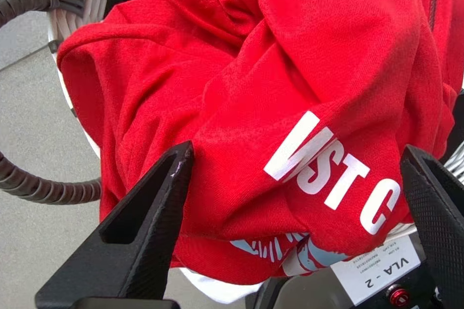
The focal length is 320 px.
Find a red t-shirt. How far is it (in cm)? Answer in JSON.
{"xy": [259, 107], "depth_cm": 12.4}
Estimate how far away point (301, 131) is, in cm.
10.9
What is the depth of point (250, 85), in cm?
12.8
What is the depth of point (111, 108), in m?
0.167
